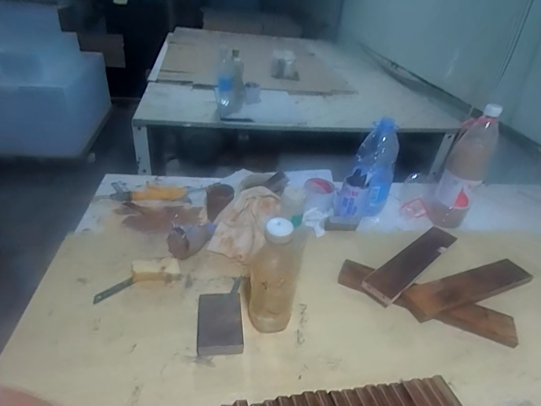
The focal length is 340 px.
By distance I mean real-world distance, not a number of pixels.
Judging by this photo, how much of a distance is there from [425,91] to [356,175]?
1091 millimetres

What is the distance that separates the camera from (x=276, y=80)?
5.717 ft

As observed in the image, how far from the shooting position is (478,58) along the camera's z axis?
1.465m

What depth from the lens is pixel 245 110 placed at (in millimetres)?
1338

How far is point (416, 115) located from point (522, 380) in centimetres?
121.5

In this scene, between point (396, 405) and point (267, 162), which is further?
point (267, 162)

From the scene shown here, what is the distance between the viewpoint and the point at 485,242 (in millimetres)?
794

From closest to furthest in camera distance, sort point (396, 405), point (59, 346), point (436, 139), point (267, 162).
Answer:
1. point (396, 405)
2. point (59, 346)
3. point (436, 139)
4. point (267, 162)

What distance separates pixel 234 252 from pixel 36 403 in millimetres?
426

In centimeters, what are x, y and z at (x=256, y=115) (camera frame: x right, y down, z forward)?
(-5.2, -33.4, 131.0)

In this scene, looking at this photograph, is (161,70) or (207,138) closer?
(207,138)

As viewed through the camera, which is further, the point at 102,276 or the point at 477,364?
the point at 102,276

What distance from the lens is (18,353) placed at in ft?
1.575

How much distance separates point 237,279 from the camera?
0.647 m

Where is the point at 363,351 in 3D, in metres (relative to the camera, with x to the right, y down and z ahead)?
(0.150, 0.239, 0.548)

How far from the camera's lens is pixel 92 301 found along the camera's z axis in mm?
578

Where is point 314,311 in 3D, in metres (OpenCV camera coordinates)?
(0.078, 0.195, 0.615)

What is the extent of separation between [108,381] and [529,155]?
129.5 cm

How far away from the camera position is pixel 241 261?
67.5 centimetres

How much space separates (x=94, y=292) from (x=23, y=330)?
109mm

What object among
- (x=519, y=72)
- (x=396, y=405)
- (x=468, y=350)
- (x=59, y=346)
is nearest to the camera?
(x=396, y=405)

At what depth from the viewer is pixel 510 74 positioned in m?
1.189

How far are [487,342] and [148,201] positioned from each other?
0.761 m
